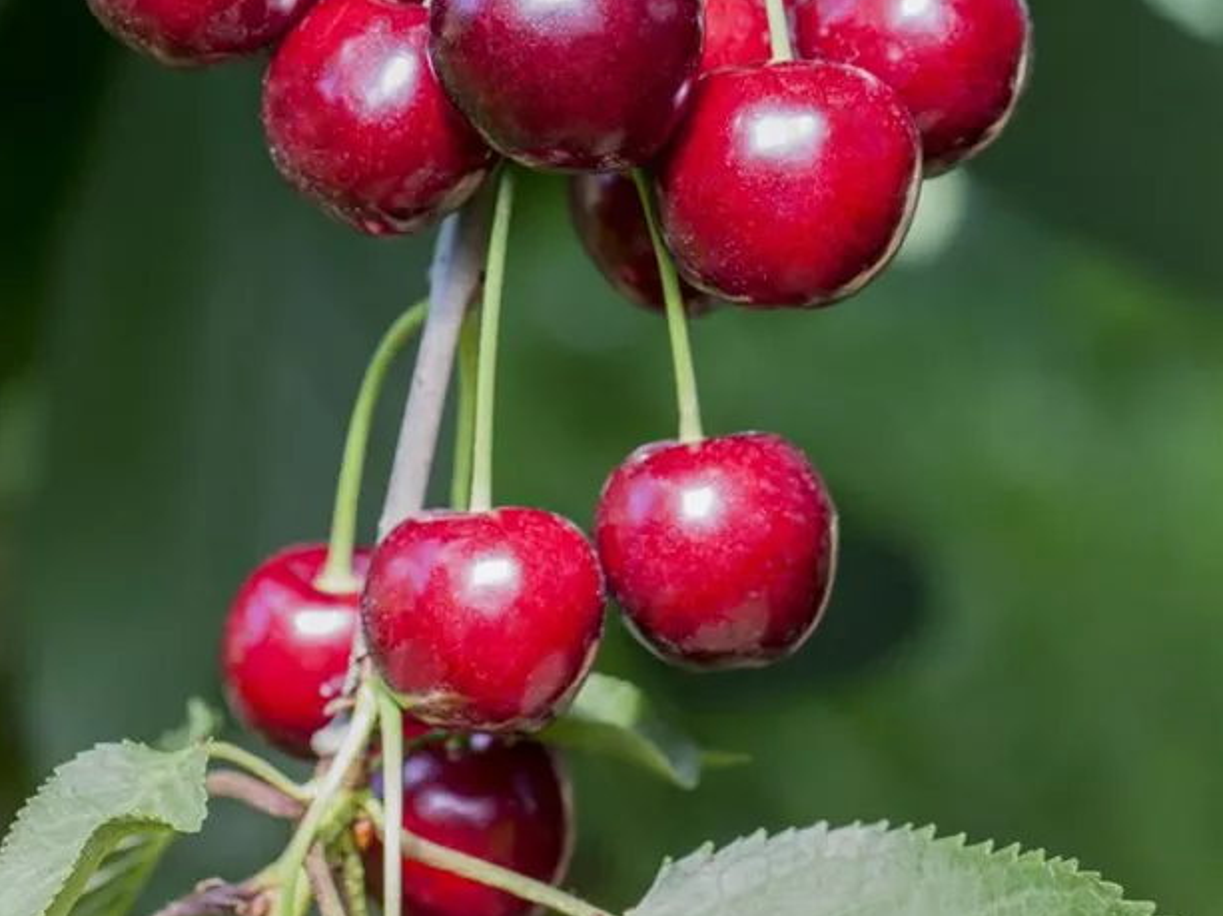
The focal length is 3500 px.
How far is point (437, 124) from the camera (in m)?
0.316
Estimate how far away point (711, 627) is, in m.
0.319
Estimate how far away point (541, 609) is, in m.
0.314
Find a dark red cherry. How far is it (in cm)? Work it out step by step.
Pixel: (569, 40)
Edges: (431, 34), (699, 48)
Size in the image = sqrt((699 - 431)^2 + (48 - 34)^2) = 268 px
True size ≈ 2.3 cm
Depth = focal length * true size / size in the image = 3500 * 2.3 / 268 = 30.0 cm
